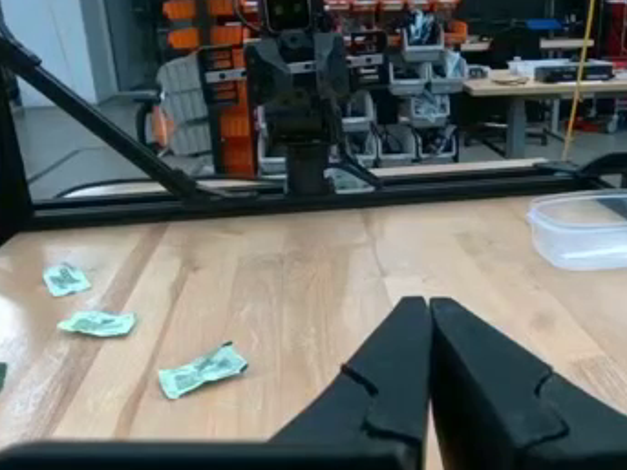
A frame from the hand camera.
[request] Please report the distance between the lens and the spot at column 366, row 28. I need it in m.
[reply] Looks like 2.175 m.
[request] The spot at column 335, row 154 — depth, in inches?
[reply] Somewhere near 31.0 in.
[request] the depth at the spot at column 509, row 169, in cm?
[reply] Depth: 81.3 cm.
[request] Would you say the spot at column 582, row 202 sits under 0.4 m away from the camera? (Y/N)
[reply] N
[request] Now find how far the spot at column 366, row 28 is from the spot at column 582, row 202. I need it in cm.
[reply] ~169.1 cm
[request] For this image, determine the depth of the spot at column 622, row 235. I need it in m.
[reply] Estimated at 0.530 m.
